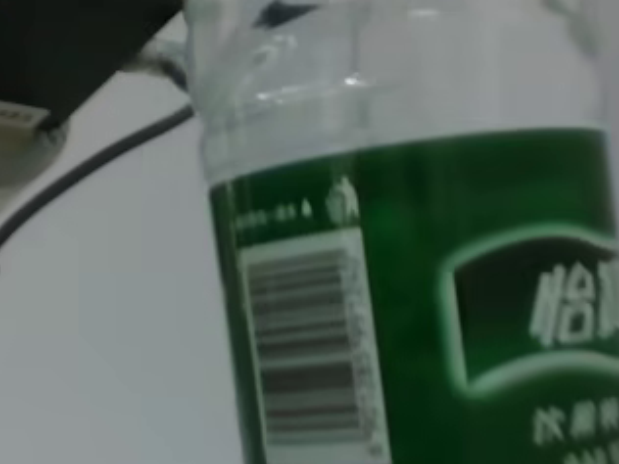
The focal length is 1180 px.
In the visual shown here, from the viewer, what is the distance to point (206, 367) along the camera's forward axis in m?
0.827

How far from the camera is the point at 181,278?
2.677ft

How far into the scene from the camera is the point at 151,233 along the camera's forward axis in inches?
31.74

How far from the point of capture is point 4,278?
76.7 centimetres

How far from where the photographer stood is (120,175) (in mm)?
795

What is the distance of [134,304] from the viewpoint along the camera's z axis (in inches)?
31.63

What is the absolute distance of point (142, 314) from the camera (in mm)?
806
